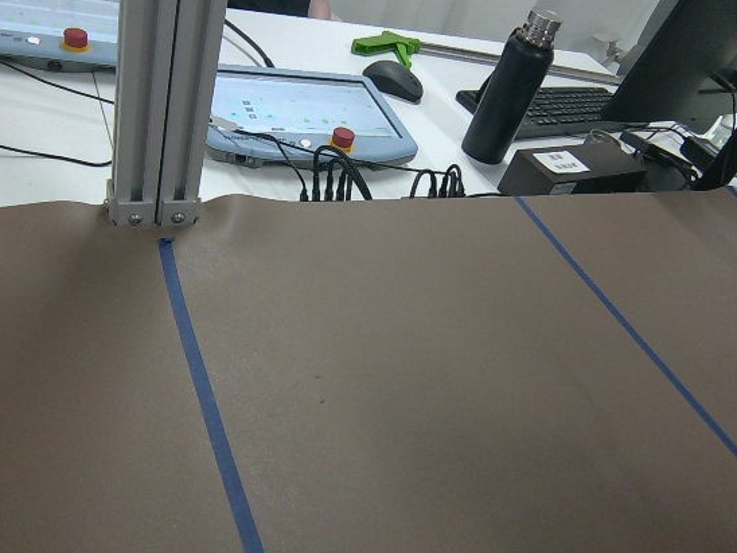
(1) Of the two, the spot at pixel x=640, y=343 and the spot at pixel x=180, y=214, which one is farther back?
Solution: the spot at pixel x=640, y=343
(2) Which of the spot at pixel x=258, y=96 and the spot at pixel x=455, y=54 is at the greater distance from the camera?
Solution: the spot at pixel x=455, y=54
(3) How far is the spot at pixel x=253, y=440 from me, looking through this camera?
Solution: roughly 38.6 centimetres
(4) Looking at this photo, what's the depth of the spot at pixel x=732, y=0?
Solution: roughly 80.3 centimetres
